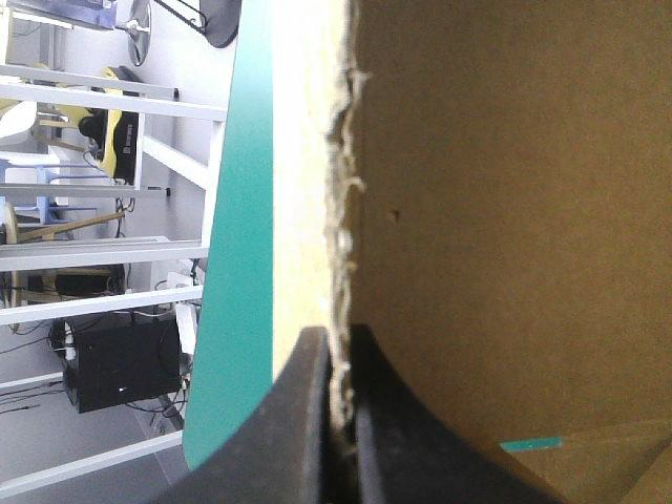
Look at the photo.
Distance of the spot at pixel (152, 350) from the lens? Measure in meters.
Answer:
2.524m
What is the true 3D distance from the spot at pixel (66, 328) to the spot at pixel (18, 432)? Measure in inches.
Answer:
30.1in
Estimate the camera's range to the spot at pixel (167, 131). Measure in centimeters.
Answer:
318.9cm
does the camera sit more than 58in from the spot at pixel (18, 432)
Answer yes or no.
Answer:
yes
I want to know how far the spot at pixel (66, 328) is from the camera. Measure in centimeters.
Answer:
242.3cm
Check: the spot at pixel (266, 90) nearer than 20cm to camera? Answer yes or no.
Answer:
no
